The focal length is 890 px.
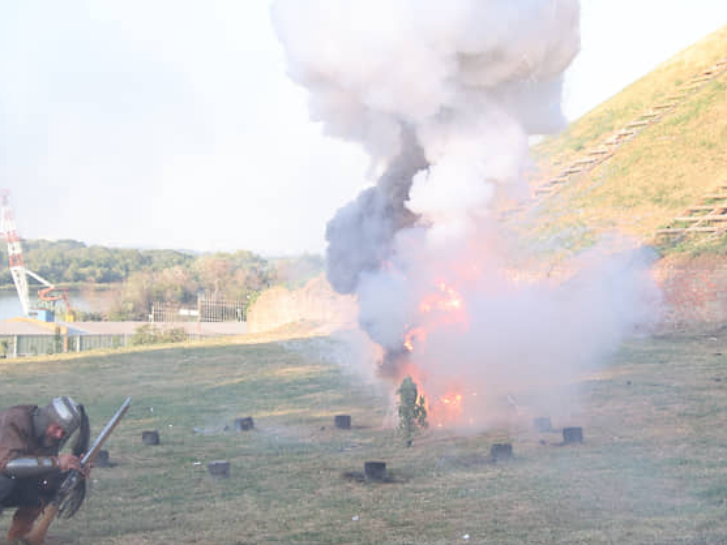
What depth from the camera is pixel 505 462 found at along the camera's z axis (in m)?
13.8

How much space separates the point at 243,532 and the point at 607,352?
711 inches

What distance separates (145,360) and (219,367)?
4910 mm

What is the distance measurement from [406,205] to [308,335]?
75.7 feet

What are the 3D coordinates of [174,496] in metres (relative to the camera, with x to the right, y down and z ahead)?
(-2.59, 3.07, 12.34)

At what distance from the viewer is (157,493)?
41.2ft

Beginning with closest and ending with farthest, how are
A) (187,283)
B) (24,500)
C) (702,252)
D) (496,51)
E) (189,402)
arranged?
(24,500) → (496,51) → (189,402) → (702,252) → (187,283)

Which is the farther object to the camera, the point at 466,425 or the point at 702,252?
the point at 702,252

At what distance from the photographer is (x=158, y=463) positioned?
49.6 feet

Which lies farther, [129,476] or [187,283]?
[187,283]

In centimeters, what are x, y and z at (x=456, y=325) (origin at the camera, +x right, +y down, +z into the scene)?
(202, 115, 1934)

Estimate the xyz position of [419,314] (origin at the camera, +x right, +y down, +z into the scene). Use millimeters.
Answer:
(1210, 912, 19161)

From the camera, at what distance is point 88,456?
966 centimetres

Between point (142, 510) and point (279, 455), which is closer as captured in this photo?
point (142, 510)

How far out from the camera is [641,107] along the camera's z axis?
52.2 metres

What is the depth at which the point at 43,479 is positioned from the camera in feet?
30.7

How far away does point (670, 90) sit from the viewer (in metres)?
52.6

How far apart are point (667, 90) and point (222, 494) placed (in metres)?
47.3

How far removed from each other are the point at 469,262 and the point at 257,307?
35.4 meters

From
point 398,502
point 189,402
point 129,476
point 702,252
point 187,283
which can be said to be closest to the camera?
point 398,502

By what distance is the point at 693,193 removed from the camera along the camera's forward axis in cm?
3900

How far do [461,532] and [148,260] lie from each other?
17.9m

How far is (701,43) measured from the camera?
5717cm
